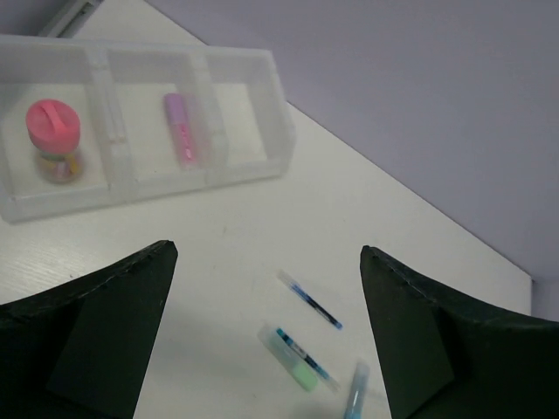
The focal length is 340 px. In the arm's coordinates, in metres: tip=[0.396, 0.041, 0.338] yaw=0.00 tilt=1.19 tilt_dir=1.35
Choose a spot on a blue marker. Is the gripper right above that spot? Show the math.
Blue marker: pixel (282, 275)
Spot straight below the gripper: (147, 282)
Gap right in the image ~ 0.195 m
Gap up in the image ~ 0.017 m
Image right, in the arm's axes = (cos(yaw), sin(yaw)) = (cos(0.00), sin(0.00)) = (1.000, 0.000)
Image up, in the arm's axes = (-sin(yaw), cos(yaw)) = (0.000, 1.000)
Move = gap right * image right + gap up * image up = 0.195 * (1.000, 0.000) + 0.017 * (0.000, 1.000) = (0.195, 0.017) m
New position = tip + move = (0.396, 0.041) + (0.195, 0.017) = (0.591, 0.058) m
Distance to move = sqrt(0.195**2 + 0.017**2) = 0.196 m
Lined up (within 0.02 m)? 0.196 >= 0.02, so no
